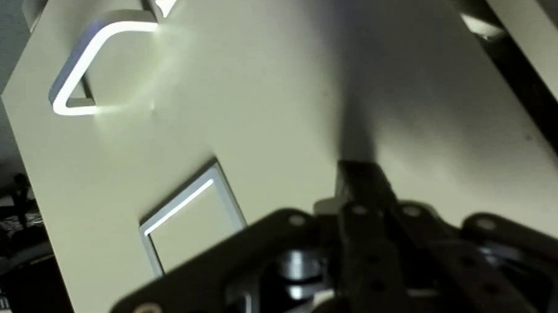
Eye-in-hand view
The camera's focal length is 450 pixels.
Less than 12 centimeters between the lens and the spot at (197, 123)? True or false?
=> false
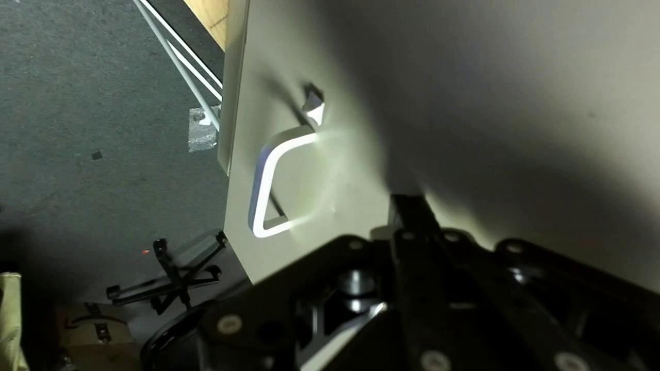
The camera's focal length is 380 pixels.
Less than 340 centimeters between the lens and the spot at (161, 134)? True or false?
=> true
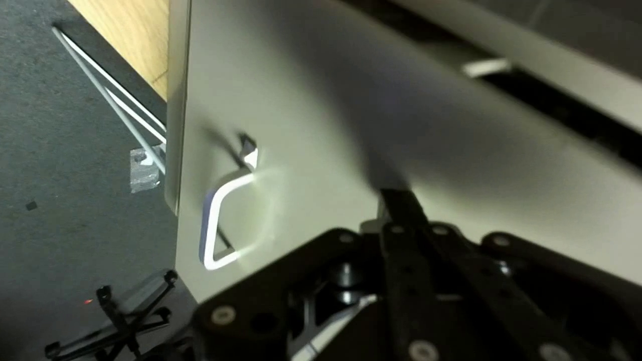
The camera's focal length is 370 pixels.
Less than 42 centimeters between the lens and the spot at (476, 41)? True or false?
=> true
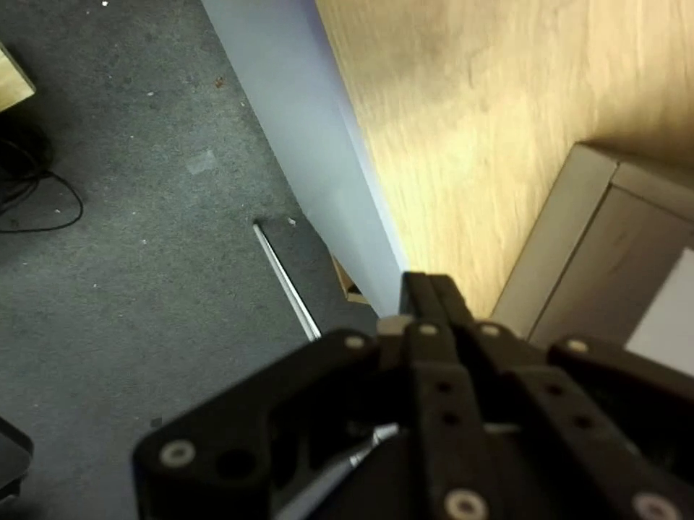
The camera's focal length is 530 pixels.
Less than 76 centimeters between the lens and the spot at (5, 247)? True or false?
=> false
